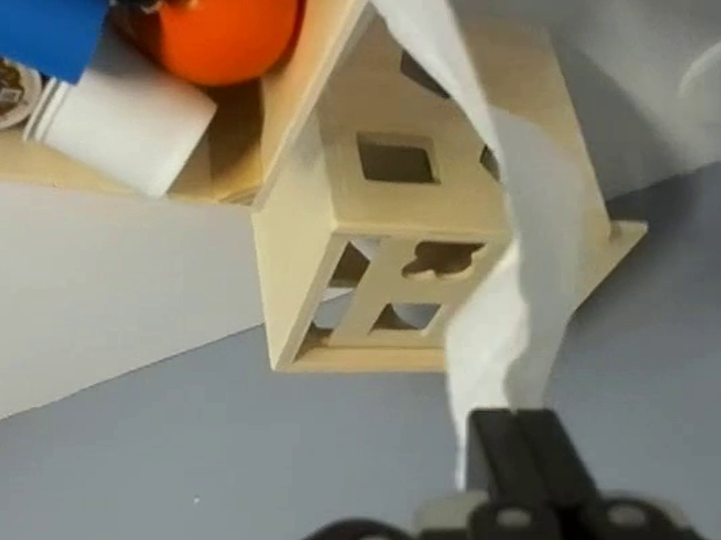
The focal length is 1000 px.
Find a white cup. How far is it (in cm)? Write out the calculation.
Location: (125, 125)
Opposite edges: (70, 85), (188, 161)
Size in the image = √((188 − 70)² + (161 − 85)²) = 140 px
Real size ≈ 4.0 cm
Distance = focal length × real size / size in the image = 1000 × 4.0 / 140 = 28.6 cm
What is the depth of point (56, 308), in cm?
71.4
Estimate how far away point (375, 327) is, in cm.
55.4
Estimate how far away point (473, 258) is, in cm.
48.9
